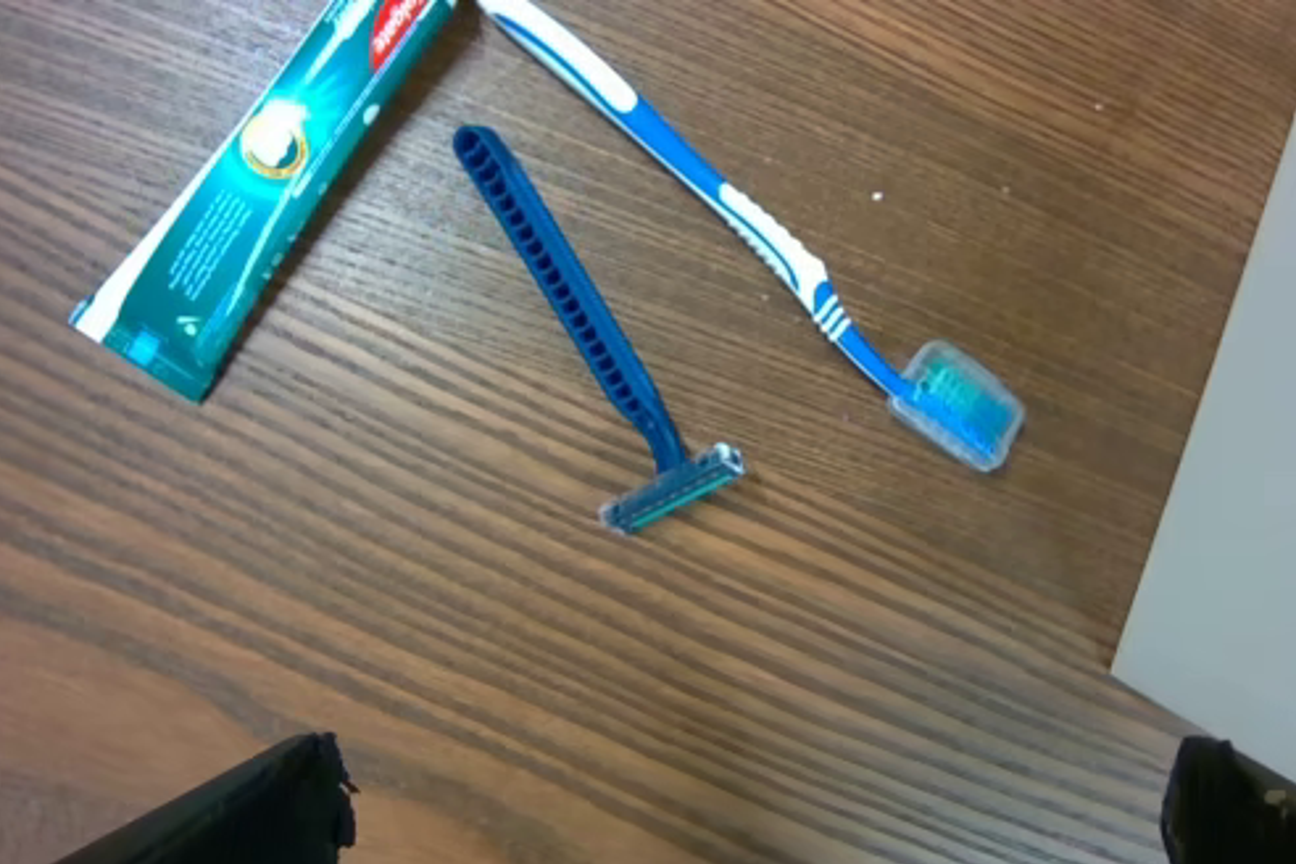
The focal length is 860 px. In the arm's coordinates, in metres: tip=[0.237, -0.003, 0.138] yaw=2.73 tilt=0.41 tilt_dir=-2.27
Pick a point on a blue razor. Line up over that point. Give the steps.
Blue razor: pixel (691, 478)
Going straight down, the gripper lands at: (693, 559)
Error right in the image ≈ -0.001 m
Error up in the image ≈ 0.025 m
Image right, in the arm's axes = (cos(yaw), sin(yaw)) = (cos(2.73), sin(2.73)) = (-0.916, 0.400)
Image up, in the arm's axes = (-sin(yaw), cos(yaw)) = (-0.400, -0.916)
Move = error right × image right + error up × image up = -0.001 × (-0.916, 0.400) + 0.025 × (-0.400, -0.916) = (-0.009, -0.023) m
Target = tip + move = (0.237, -0.003) + (-0.009, -0.023) = (0.228, -0.026) m
Distance to move = √((-0.009)² + (-0.023)²) = 0.025 m
Lined up to begin with (within 0.02 m)? 0.025 ≥ 0.02, so no
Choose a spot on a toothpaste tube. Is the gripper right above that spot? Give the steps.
Toothpaste tube: pixel (169, 304)
Going straight down, the gripper lands at: (693, 559)
Error right in the image ≈ -0.133 m
Error up in the image ≈ 0.069 m
Image right, in the arm's axes = (cos(yaw), sin(yaw)) = (cos(2.73), sin(2.73)) = (-0.916, 0.400)
Image up, in the arm's axes = (-sin(yaw), cos(yaw)) = (-0.400, -0.916)
Move = error right × image right + error up × image up = -0.133 × (-0.916, 0.400) + 0.069 × (-0.400, -0.916) = (0.094, -0.116) m
Target = tip + move = (0.237, -0.003) + (0.094, -0.116) = (0.331, -0.119) m
Distance to move = √(0.094² + (-0.116)²) = 0.149 m
Lined up (within 0.02 m)? 0.149 ≥ 0.02, so no
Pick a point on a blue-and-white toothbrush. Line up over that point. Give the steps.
Blue-and-white toothbrush: pixel (954, 404)
Going straight down, the gripper lands at: (693, 559)
Error right in the image ≈ 0.071 m
Error up in the image ≈ 0.045 m
Image right, in the arm's axes = (cos(yaw), sin(yaw)) = (cos(2.73), sin(2.73)) = (-0.916, 0.400)
Image up, in the arm's axes = (-sin(yaw), cos(yaw)) = (-0.400, -0.916)
Move = error right × image right + error up × image up = 0.071 × (-0.916, 0.400) + 0.045 × (-0.400, -0.916) = (-0.083, -0.013) m
Target = tip + move = (0.237, -0.003) + (-0.083, -0.013) = (0.154, -0.016) m
Distance to move = √((-0.083)² + (-0.013)²) = 0.084 m
Lined up to begin with (within 0.02 m)? 0.084 ≥ 0.02, so no
